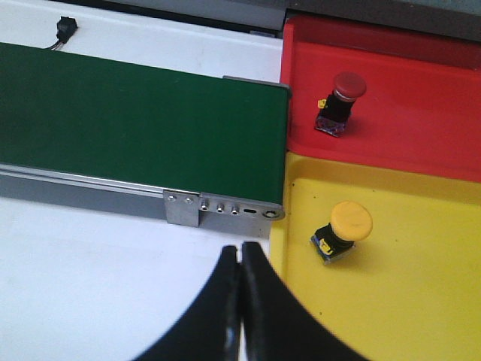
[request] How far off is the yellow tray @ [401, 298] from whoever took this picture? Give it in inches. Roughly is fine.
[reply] About 14 inches.
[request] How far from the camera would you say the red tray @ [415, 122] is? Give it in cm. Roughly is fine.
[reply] About 49 centimeters.
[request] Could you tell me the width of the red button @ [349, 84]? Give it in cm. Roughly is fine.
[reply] About 4 centimeters.
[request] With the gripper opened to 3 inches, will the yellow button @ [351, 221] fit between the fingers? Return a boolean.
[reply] True
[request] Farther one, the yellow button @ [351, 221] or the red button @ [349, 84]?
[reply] The red button.
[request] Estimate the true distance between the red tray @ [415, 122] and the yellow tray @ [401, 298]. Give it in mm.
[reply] About 240 millimeters.
